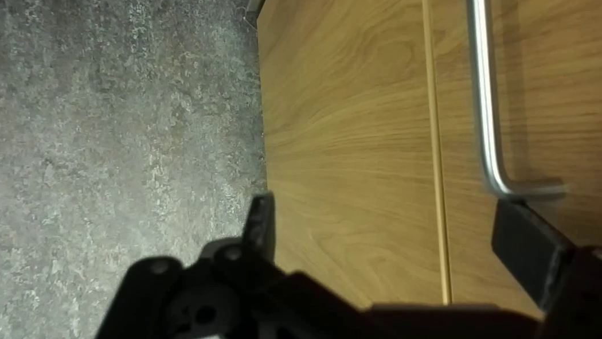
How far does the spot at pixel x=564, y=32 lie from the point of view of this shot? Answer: Depth: 150 mm.
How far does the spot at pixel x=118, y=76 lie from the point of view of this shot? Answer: Depth: 824 mm.
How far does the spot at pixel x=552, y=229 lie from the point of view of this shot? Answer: Depth: 130 mm.
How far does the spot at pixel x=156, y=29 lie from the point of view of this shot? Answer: Depth: 841 mm.
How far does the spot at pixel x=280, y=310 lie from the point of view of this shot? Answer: Depth: 89 mm.
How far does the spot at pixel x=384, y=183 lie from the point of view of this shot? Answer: Depth: 301 mm.
